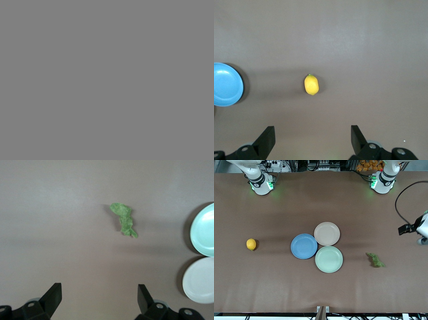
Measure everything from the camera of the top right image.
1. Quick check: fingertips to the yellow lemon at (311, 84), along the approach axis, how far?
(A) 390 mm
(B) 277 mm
(A)
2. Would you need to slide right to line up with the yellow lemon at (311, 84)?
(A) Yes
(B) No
(B)
